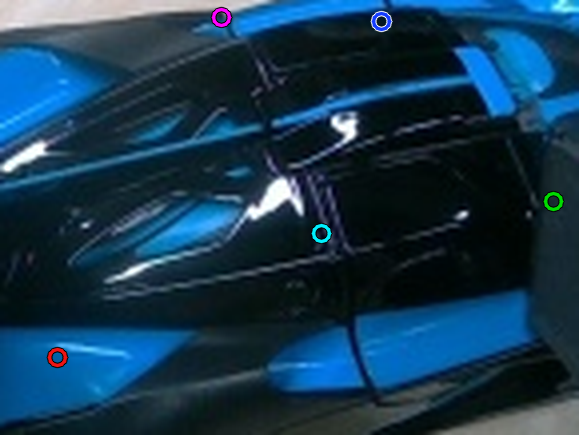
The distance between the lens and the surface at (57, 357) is 8.6 cm.
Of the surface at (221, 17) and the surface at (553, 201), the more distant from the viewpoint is the surface at (221, 17).
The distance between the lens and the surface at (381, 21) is 10.9 cm.
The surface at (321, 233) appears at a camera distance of 9.2 cm.
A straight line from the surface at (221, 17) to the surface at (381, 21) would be 2.1 cm long.
